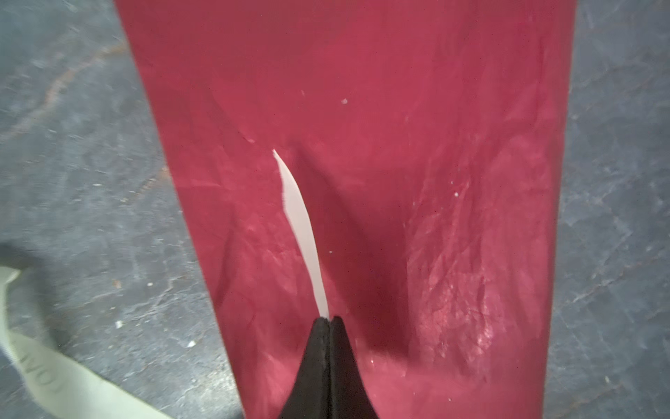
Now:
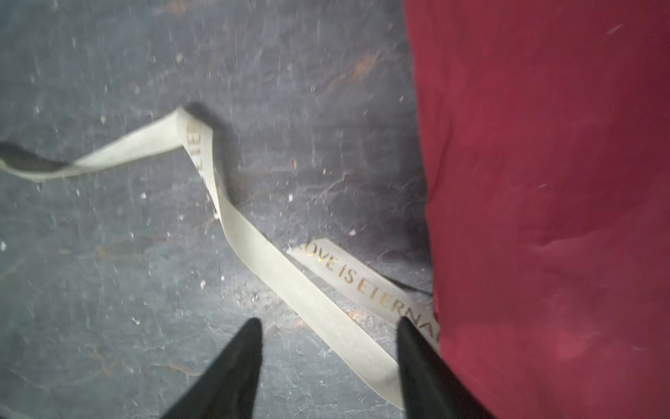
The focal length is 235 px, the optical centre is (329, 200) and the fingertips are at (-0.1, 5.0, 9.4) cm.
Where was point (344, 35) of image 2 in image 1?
[146, 142]
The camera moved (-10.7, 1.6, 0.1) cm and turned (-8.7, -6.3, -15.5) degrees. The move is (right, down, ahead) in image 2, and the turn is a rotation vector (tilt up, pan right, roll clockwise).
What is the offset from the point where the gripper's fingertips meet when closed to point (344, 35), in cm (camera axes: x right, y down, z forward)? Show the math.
In image 1: (146, 142)
Lens distortion: small
With the camera's turn undone = (146, 142) rotated by (8.7, 6.3, 15.5) degrees = (200, 64)
Shift in x = 200 - 344 = -144 px
Pixels from centre = 200 - 329 = -129 px
Depth = (focal length · move right - pixels from centre · move ahead) / shift = (235 · (-10.7) - (-129) · 0.1) / (-144) = (-2514.5 - (-12.9)) / (-144) = -2501.6 / (-144) = 17.4 cm
Right of the camera ≈ 1.1 cm
Down from the camera ≈ -11.4 cm
Offset = (right, down, depth) - fingertips = (1.1, -11.4, 17.4) - (-0.1, 5.0, 9.4) = (1.2, -16.4, 8.0) cm
Would the fingertips close on that exact spot? no
